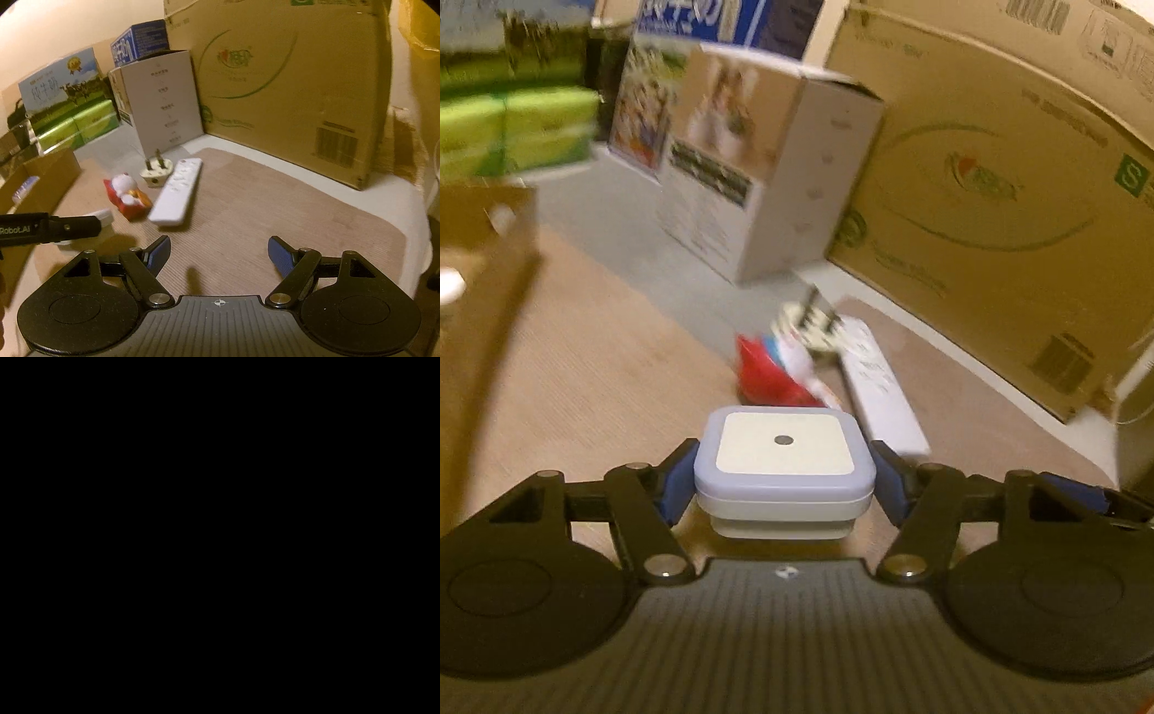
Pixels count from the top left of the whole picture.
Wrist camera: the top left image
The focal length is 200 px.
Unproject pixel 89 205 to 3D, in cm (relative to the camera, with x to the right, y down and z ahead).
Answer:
(-20.9, 2.5, 28.0)

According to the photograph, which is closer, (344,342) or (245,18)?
(344,342)

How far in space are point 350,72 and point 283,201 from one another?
0.169 metres

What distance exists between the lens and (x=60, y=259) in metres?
0.198

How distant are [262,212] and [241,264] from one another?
6.9 cm

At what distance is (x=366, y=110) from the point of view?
167mm

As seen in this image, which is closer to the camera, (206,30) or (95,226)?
(95,226)

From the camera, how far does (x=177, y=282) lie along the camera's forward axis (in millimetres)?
173

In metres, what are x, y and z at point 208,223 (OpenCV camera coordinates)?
(-0.012, 0.037, 0.226)

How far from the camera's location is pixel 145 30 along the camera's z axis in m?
0.339

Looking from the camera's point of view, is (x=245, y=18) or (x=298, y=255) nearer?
(x=298, y=255)

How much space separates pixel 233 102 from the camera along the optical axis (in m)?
0.313

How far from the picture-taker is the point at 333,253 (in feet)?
0.552

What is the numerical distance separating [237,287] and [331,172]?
0.191 m

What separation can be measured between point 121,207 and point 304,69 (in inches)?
10.76

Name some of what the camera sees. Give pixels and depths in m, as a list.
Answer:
- plug (156, 172): 0.291 m

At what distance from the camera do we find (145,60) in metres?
0.275

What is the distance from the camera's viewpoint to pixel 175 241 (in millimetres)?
212
